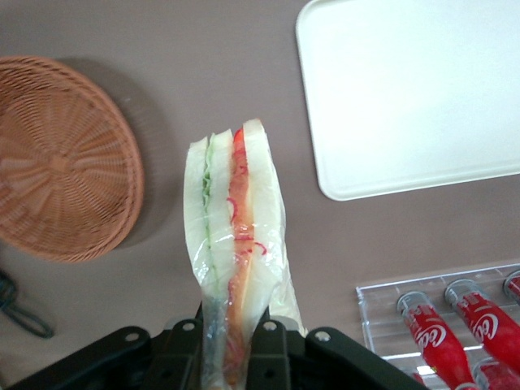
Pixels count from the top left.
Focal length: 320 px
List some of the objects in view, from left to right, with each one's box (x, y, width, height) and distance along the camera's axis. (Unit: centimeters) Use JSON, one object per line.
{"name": "brown wicker basket", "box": [0, 57, 144, 205], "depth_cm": 48.5}
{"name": "white tray", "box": [297, 0, 223, 201], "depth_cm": 41.7}
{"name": "clear plastic tray", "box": [357, 263, 163, 126], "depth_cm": 53.2}
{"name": "red coca-cola bottle", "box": [397, 292, 81, 98], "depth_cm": 39.1}
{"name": "red coca-cola bottle", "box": [444, 280, 76, 93], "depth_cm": 38.9}

